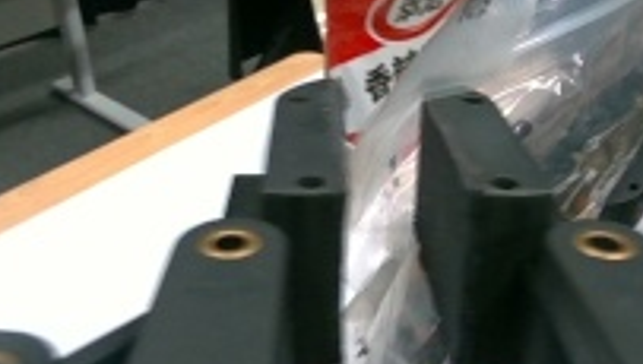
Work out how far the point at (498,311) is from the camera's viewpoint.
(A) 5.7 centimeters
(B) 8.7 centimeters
(B) 8.7 centimeters
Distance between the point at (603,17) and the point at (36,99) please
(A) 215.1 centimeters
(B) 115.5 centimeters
(A) 215.1 centimeters
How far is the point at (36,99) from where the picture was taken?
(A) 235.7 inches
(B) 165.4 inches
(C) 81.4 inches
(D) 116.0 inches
(C) 81.4 inches
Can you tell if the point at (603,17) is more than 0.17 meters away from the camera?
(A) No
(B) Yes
(A) No
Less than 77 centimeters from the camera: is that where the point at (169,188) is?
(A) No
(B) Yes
(B) Yes
